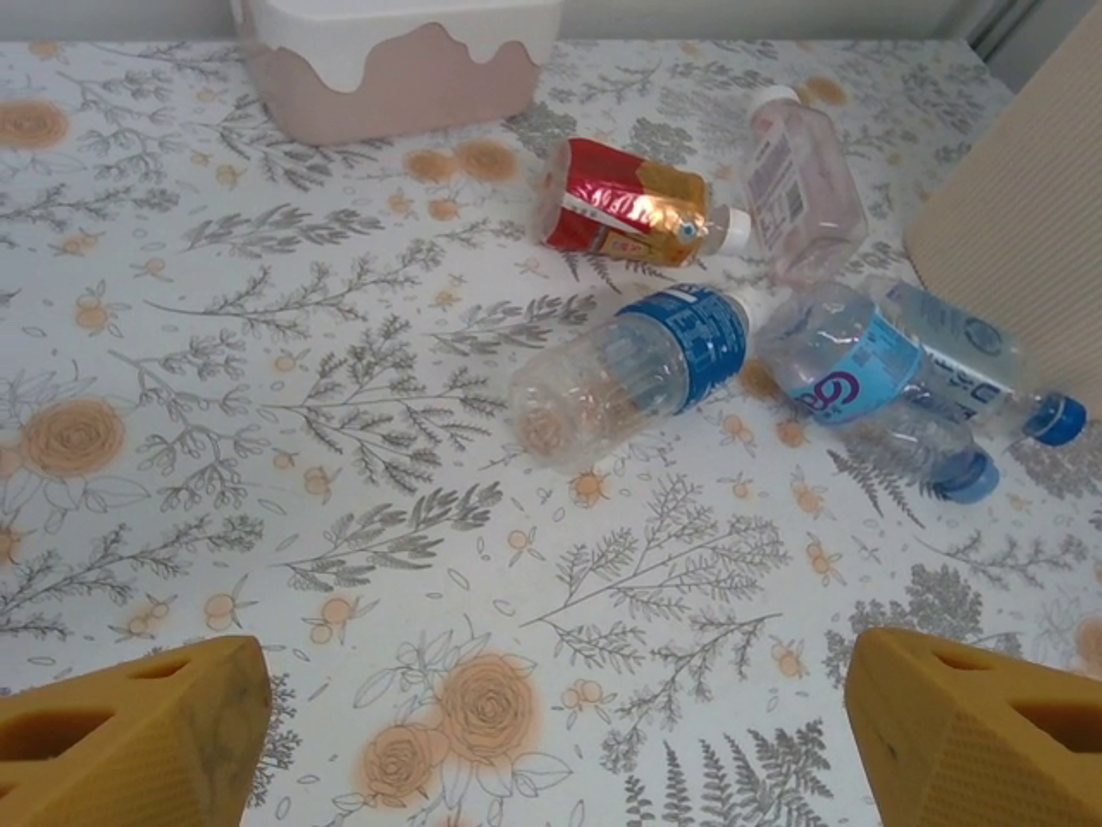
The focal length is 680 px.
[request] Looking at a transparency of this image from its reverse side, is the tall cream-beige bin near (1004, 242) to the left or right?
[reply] left
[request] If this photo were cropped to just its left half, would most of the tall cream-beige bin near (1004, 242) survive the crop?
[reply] no
